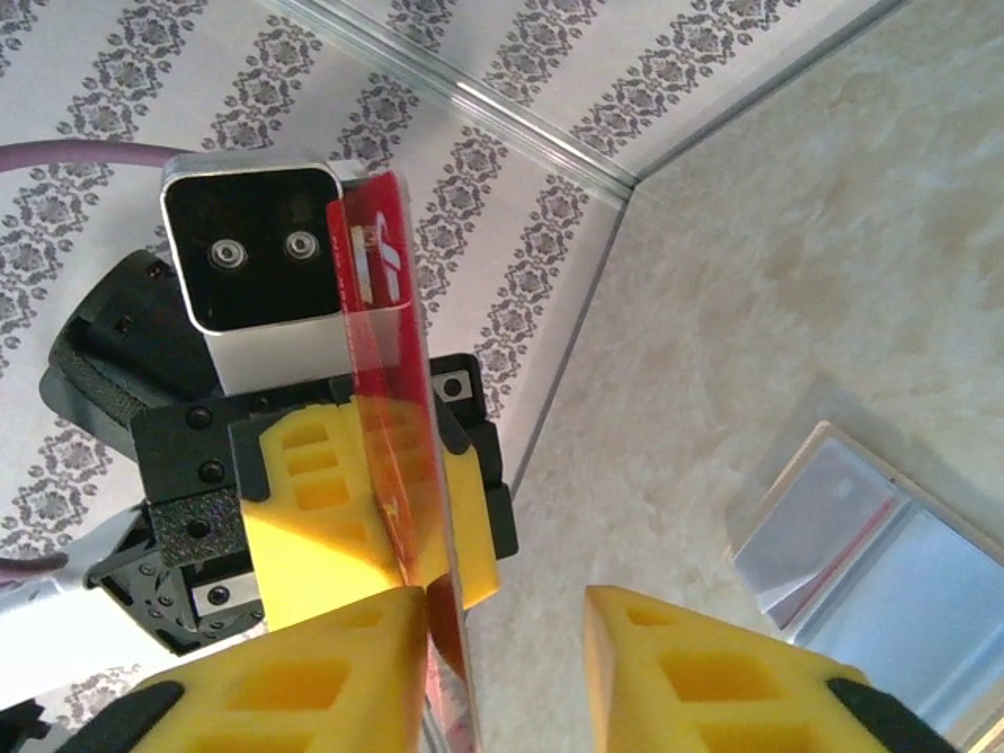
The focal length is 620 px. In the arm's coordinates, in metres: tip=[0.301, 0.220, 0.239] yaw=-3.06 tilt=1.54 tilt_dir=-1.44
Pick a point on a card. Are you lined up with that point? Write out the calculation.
Card: at (389, 378)
Spot straight below the gripper: right of the picture
Error right in the picture ≈ 0.021 m, after correcting for the viewing angle (in raw pixels, the point is left of the landing spot)
Error up in the picture ≈ 0.014 m
Picture right, in the arm's axes = (cos(yaw), sin(yaw)) = (cos(-3.06), sin(-3.06)) = (-0.997, -0.082)
Picture up, in the arm's axes = (-sin(yaw), cos(yaw)) = (0.082, -0.997)
Move = error right · picture right + error up · picture up = 0.021 · (-0.997, -0.082) + 0.014 · (0.082, -0.997) = (-0.020, -0.016) m
Goal = tip + move = (0.301, 0.220) + (-0.020, -0.016) = (0.281, 0.204) m
Distance to move = √((-0.020)² + (-0.016)²) = 0.026 m
Lined up (within 0.02 m)? 0.026 ≥ 0.02, so no
